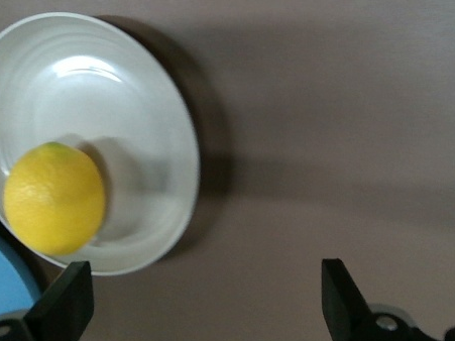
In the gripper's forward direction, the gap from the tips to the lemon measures 3.8 inches.
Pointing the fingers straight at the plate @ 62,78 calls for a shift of 4.6 inches to the left and 3.1 inches up.
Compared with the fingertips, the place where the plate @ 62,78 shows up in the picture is higher.
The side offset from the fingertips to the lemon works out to 4.2 inches to the left.
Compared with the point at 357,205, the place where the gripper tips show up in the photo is lower.
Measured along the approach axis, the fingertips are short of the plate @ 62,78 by 5.6 inches.
